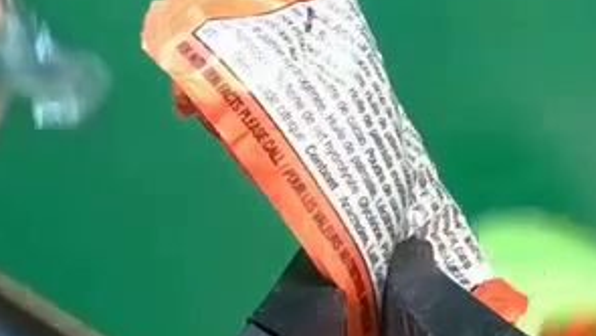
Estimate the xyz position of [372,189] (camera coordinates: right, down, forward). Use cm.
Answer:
(1.1, 0.3, 9.5)

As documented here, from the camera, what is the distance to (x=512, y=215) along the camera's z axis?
0.929ft

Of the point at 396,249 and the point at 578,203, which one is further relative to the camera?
the point at 578,203

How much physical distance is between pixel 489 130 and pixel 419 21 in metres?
0.055

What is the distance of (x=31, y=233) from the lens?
312 mm

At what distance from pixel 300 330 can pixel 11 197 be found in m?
0.270

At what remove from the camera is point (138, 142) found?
0.294m

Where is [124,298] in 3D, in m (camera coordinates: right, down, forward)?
(-0.082, 0.062, 0.315)

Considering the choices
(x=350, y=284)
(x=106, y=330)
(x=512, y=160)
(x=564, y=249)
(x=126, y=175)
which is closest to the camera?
(x=350, y=284)

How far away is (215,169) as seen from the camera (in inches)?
11.56

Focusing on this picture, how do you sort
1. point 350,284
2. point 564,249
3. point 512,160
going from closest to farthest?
point 350,284
point 564,249
point 512,160

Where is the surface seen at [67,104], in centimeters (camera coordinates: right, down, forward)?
(-9.7, -2.7, 27.9)

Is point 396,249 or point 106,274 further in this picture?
point 106,274

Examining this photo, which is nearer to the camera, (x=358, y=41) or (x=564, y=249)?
(x=358, y=41)

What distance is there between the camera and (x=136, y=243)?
307mm

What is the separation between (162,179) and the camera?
0.297 m

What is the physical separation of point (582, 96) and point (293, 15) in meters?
0.210

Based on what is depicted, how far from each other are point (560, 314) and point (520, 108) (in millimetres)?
114

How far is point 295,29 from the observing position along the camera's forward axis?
0.093m

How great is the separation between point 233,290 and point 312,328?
239mm

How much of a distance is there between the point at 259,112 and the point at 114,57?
0.215 m

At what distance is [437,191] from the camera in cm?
10.8

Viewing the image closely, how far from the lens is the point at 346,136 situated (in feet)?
0.307
